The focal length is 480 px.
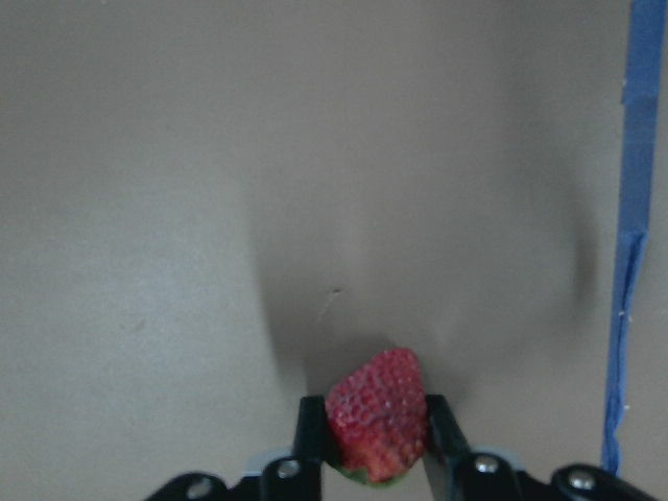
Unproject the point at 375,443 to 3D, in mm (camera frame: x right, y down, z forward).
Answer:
(10, 50, 127)

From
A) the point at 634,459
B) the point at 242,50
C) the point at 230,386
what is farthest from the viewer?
the point at 634,459

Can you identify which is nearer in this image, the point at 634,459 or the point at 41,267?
the point at 41,267

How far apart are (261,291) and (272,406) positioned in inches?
1.53

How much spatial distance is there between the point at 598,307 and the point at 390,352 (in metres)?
0.068

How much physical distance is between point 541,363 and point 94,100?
0.505 ft

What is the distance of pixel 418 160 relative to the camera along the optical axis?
5.40 inches

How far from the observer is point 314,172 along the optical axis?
13.6 centimetres

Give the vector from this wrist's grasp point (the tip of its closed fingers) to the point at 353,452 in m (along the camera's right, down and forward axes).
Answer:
(-0.007, -0.004, -0.031)

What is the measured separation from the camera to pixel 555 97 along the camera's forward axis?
13.6 cm

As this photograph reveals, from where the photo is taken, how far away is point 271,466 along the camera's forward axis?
113mm

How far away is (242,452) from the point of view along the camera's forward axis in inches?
6.20

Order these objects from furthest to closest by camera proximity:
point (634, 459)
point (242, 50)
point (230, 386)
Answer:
point (634, 459) → point (230, 386) → point (242, 50)

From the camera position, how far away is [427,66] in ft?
0.429

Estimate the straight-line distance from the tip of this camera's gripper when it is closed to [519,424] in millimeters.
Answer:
50

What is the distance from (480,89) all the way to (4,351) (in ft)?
0.513

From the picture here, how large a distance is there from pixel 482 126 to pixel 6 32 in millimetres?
126

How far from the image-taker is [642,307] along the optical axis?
15.6 centimetres

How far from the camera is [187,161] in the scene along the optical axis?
132mm

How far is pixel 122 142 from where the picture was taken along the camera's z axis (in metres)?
0.129

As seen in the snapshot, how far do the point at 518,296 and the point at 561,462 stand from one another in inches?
2.61

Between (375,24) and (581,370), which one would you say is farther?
(581,370)

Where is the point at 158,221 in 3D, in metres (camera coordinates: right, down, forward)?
(-0.050, -0.009, 0.136)

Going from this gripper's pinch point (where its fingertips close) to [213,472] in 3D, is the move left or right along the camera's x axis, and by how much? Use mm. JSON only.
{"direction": "left", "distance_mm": 52}

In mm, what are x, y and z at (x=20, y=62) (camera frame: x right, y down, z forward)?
(-80, -48, 122)

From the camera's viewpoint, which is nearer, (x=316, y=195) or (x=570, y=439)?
(x=316, y=195)
